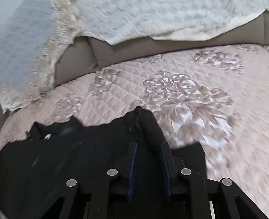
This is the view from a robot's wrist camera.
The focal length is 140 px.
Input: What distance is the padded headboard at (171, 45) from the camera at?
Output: 367 mm.
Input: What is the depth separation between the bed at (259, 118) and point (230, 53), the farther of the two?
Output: 151 mm.
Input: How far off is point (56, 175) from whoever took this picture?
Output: 173 mm.
